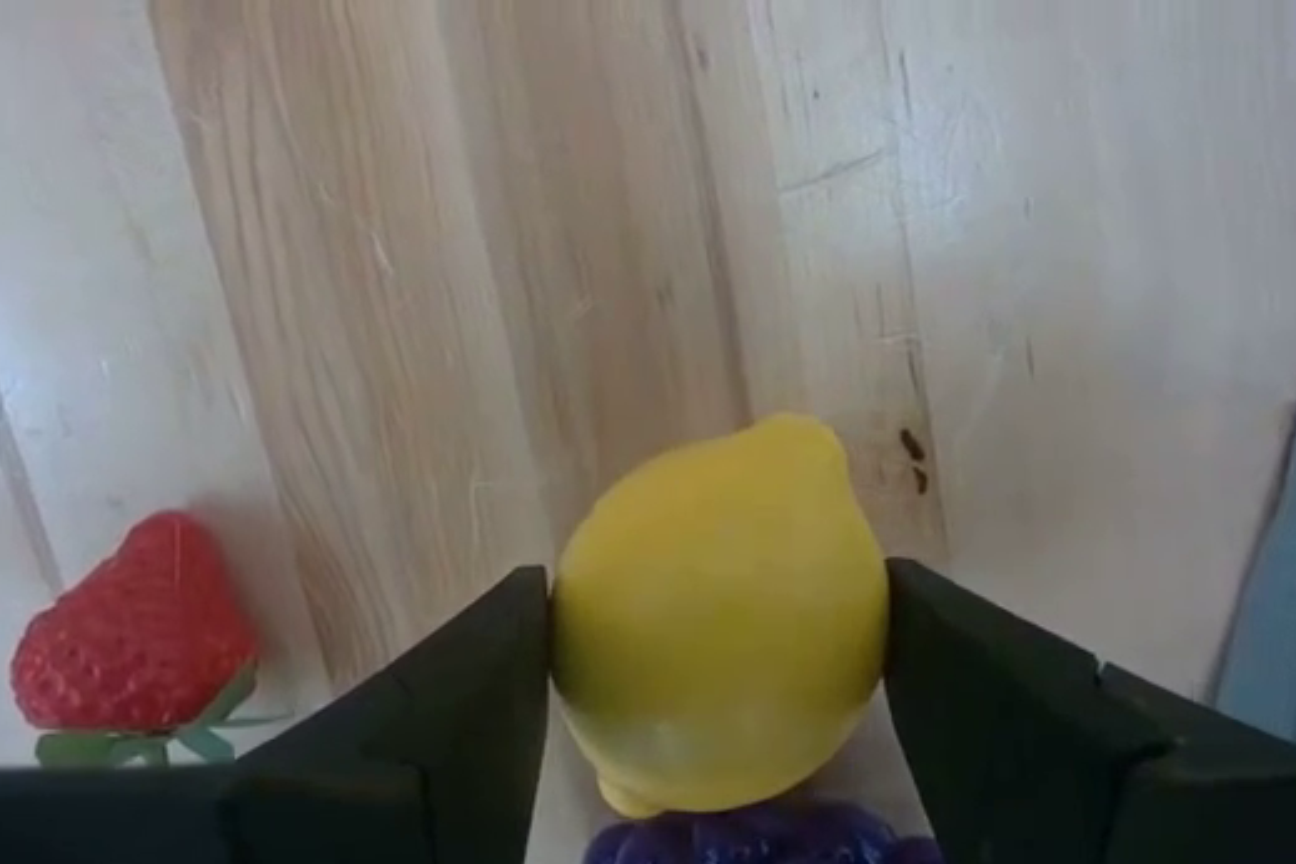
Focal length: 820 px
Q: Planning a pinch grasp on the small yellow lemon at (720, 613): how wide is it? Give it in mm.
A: 42mm.
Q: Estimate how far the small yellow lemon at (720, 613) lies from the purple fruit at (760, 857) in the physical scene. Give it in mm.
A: 49mm.
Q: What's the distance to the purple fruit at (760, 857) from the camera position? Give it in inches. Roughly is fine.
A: 5in.
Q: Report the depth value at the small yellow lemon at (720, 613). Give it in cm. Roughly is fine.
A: 9cm.
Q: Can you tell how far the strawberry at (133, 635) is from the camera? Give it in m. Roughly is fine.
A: 0.11m.
